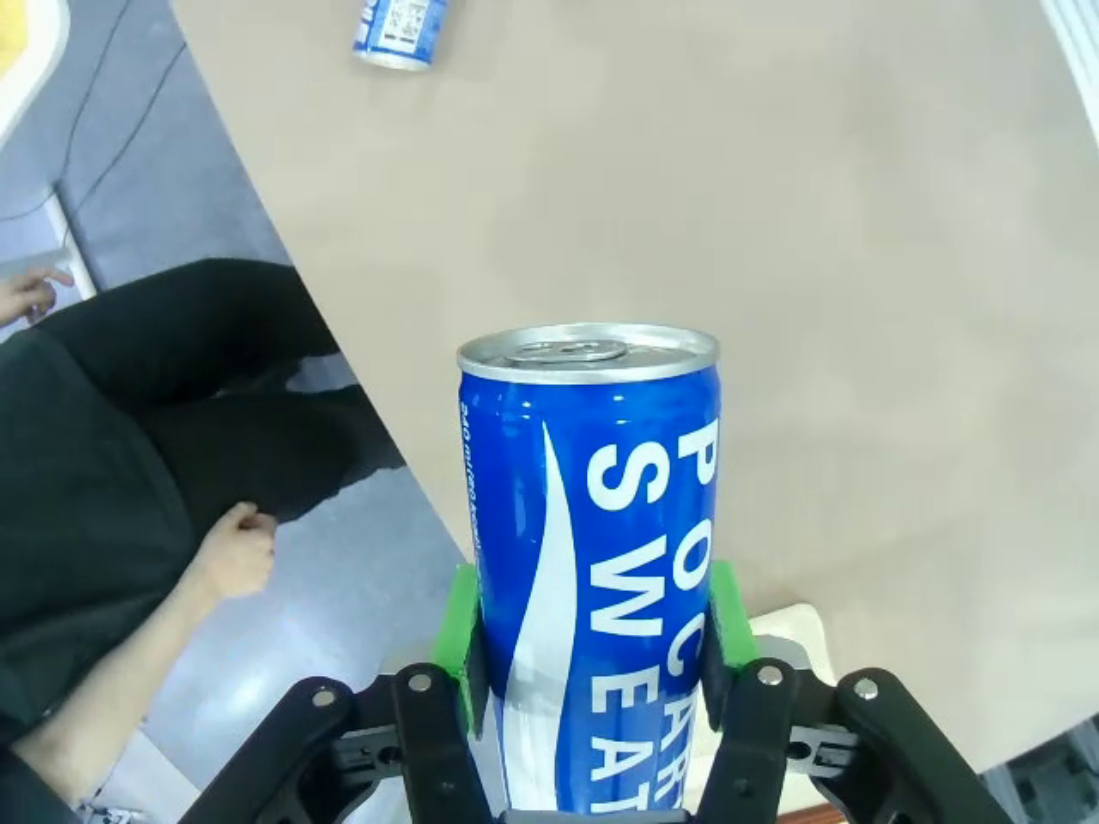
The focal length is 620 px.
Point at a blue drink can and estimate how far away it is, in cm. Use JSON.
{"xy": [589, 419], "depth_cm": 9.9}
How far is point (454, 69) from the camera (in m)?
0.36
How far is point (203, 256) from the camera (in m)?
1.38
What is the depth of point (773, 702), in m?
0.09
